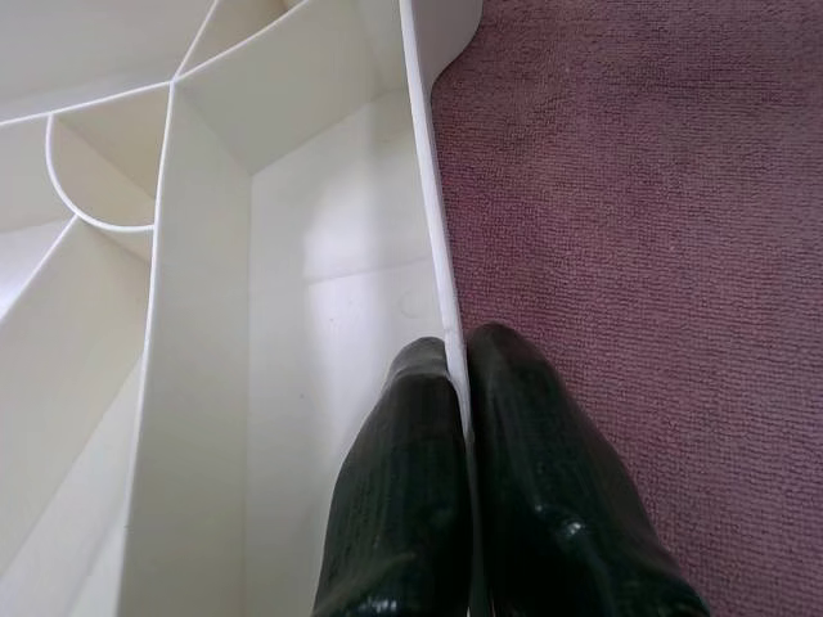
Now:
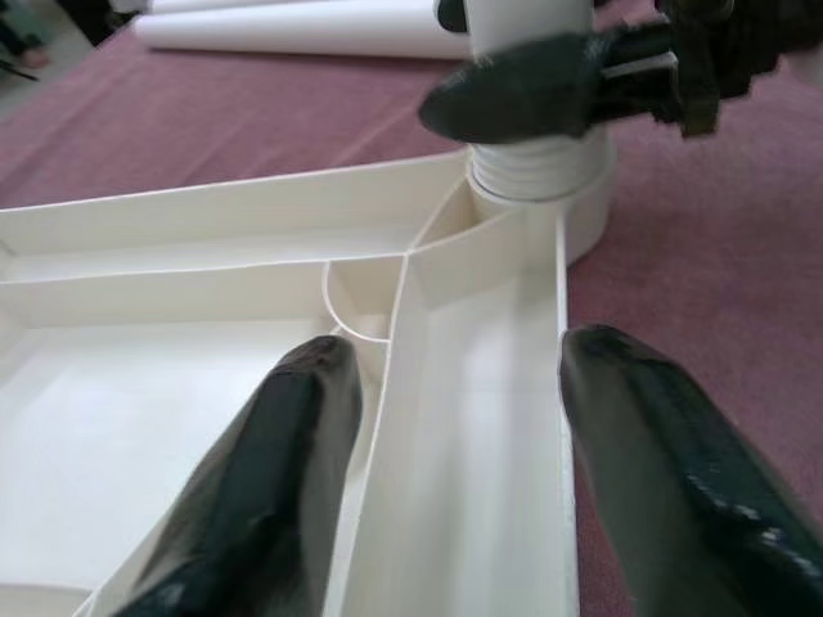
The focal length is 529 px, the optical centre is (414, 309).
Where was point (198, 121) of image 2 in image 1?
out of view
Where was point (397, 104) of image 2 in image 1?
out of view
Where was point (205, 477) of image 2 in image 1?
on the gripper
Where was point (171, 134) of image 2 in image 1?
out of view
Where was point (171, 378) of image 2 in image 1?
out of view
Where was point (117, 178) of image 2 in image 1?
out of view
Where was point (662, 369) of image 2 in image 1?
on the gripper
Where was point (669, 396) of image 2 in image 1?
on the gripper
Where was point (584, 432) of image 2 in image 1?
on the gripper
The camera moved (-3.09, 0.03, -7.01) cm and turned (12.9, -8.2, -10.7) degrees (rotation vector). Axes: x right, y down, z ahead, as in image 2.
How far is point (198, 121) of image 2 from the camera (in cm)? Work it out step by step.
Match in image 1: out of view, so can't triangulate
Depth ≈ 40.9 cm
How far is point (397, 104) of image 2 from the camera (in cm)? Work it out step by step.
Match in image 1: out of view, so can't triangulate
Depth ≈ 32.4 cm
